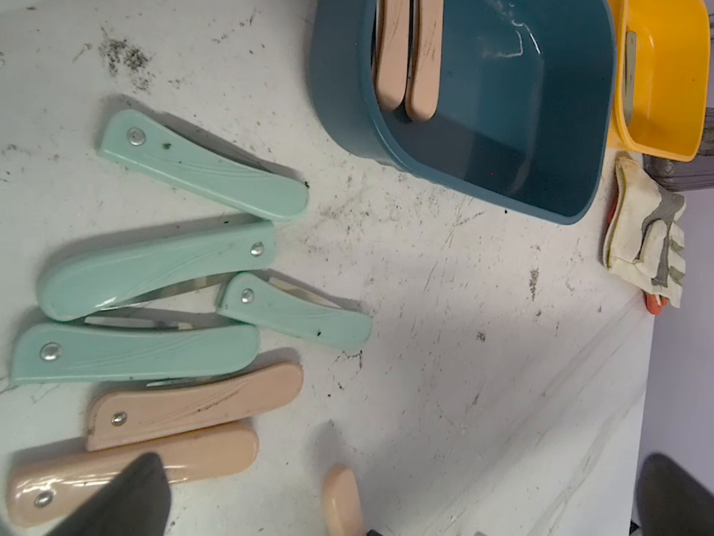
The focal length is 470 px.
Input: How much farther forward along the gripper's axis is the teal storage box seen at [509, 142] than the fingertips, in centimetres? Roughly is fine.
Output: 30 centimetres
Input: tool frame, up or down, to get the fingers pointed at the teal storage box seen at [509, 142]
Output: down
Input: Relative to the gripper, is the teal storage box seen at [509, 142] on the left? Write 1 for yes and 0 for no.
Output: 0
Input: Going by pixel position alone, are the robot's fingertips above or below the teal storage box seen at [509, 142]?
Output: below
